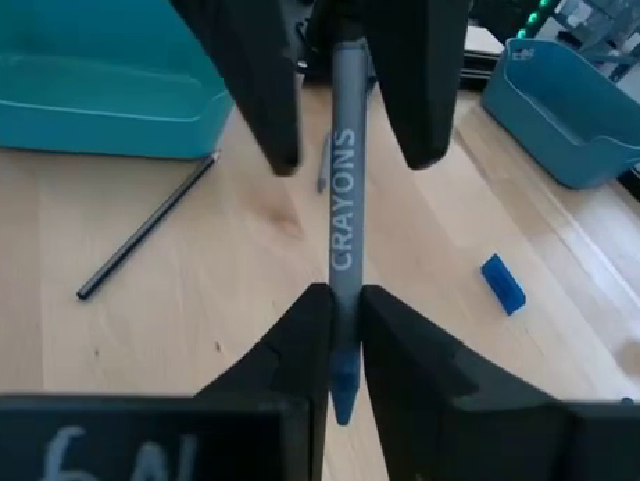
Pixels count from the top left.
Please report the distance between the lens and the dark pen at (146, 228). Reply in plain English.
About 12.2in from the camera.
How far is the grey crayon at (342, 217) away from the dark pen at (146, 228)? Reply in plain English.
approx 9.6in
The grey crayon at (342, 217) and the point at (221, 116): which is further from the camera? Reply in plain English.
It would be the point at (221, 116).
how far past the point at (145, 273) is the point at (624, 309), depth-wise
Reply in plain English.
I'd say 5.9in.
